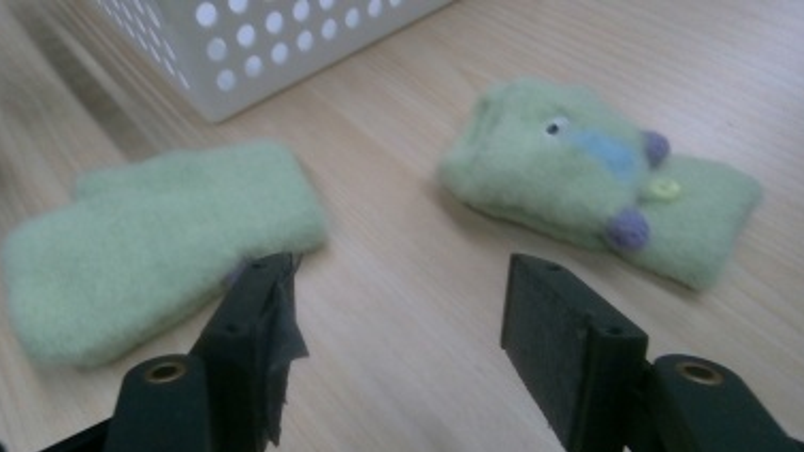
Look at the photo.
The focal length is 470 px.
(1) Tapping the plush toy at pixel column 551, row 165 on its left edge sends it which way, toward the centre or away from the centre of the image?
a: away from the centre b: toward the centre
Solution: a
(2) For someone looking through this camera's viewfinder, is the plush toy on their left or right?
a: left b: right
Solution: b
